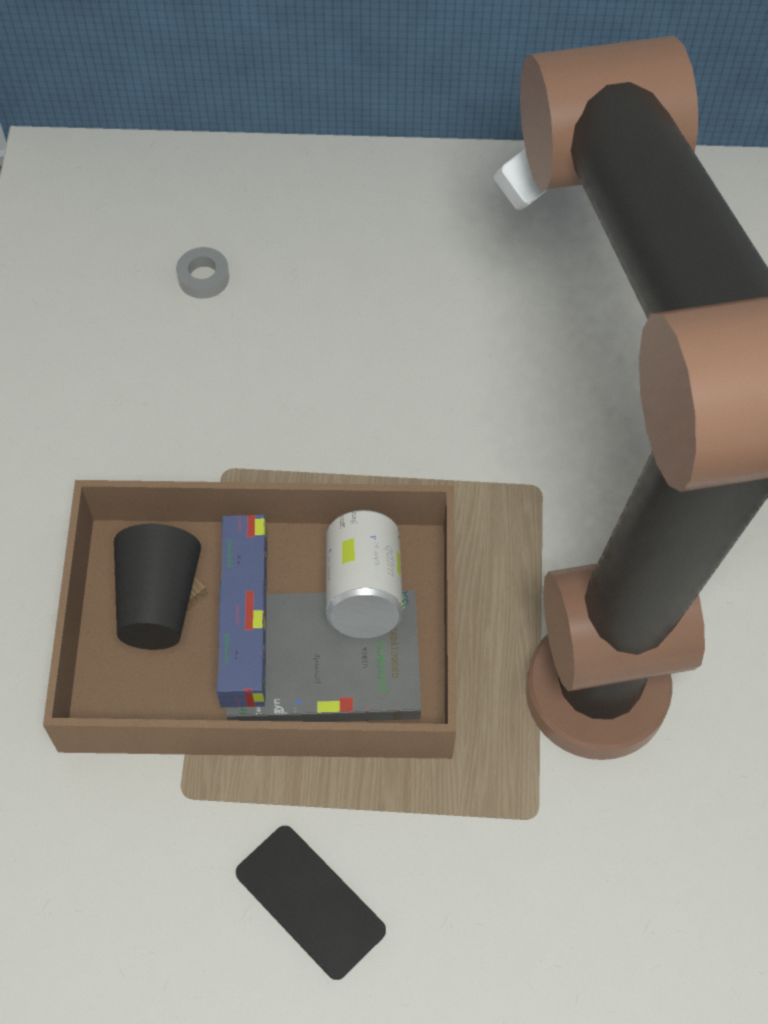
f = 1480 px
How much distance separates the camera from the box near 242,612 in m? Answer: approx. 1.43 m
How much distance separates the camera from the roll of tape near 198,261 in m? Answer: approx. 1.70 m
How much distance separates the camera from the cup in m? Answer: approx. 1.40 m
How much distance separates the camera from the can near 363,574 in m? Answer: approx. 1.42 m
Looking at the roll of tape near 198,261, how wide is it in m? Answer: approx. 0.06 m
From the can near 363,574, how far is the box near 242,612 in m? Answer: approx. 0.12 m
